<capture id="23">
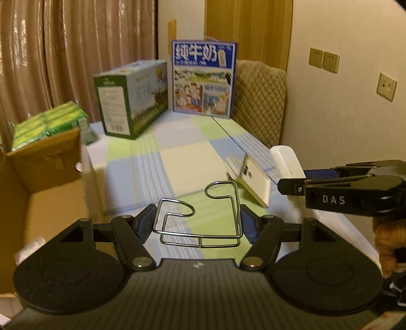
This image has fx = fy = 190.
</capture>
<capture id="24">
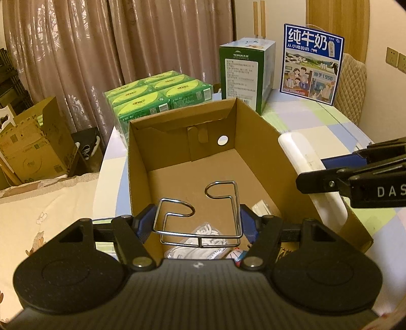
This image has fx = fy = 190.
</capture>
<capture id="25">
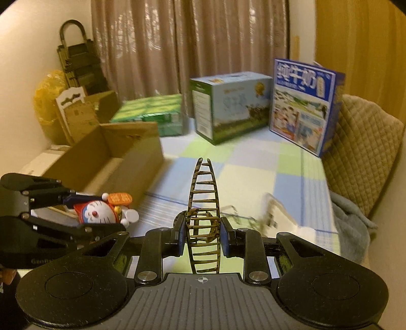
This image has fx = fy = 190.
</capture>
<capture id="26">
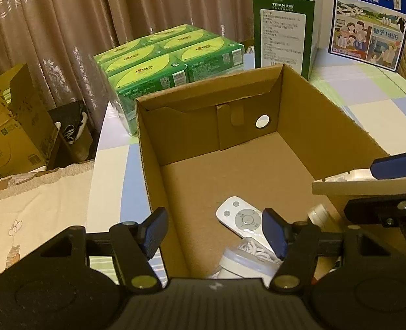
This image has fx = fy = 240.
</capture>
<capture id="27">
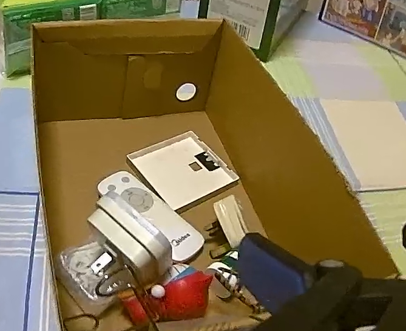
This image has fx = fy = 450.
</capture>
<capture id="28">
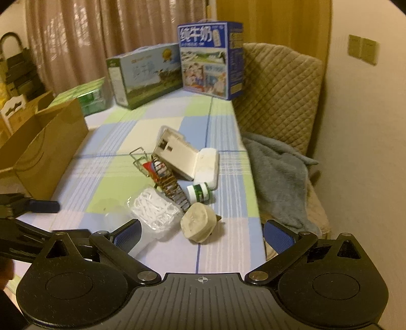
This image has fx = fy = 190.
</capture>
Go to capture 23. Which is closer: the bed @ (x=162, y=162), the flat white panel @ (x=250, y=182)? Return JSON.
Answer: {"answer": "flat white panel"}
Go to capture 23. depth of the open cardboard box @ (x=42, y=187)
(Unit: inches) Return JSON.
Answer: {"answer_in": 13.7}
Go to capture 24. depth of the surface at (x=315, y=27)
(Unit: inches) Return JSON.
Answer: {"answer_in": 20.1}
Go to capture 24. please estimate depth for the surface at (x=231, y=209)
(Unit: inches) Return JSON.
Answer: {"answer_in": 12.5}
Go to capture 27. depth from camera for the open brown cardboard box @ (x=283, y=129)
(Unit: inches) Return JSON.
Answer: {"answer_in": 15.8}
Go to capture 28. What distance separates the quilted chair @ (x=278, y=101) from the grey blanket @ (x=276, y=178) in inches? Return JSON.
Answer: {"answer_in": 12.6}
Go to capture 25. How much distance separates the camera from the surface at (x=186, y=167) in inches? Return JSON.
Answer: {"answer_in": 21.1}
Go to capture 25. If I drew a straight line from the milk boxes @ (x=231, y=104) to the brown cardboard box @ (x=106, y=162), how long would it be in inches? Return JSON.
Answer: {"answer_in": 17.6}
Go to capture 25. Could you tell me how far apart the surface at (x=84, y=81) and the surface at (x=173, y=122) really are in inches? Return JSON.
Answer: {"answer_in": 63.0}
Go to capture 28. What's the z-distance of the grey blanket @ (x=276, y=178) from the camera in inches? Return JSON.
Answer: {"answer_in": 26.7}
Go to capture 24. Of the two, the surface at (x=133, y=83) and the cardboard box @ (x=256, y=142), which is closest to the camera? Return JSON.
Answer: {"answer": "cardboard box @ (x=256, y=142)"}
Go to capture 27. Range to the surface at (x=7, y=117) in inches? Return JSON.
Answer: {"answer_in": 19.3}
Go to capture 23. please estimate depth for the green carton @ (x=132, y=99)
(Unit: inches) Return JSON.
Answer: {"answer_in": 19.2}
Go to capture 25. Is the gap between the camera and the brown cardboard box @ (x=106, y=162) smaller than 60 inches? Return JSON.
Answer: {"answer": true}
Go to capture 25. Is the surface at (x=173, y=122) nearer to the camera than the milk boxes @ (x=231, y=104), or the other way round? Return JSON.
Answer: {"answer": "milk boxes @ (x=231, y=104)"}
